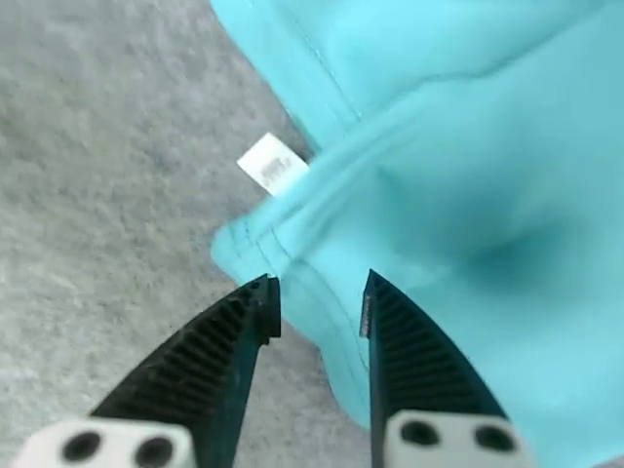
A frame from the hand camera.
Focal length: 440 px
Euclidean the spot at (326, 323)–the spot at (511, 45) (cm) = 11
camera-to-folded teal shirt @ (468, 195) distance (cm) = 15
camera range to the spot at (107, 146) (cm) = 15
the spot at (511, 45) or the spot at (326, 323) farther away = spot at (326, 323)
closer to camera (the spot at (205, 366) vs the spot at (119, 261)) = spot at (205, 366)
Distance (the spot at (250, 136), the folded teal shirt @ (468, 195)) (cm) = 8
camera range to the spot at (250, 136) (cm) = 15
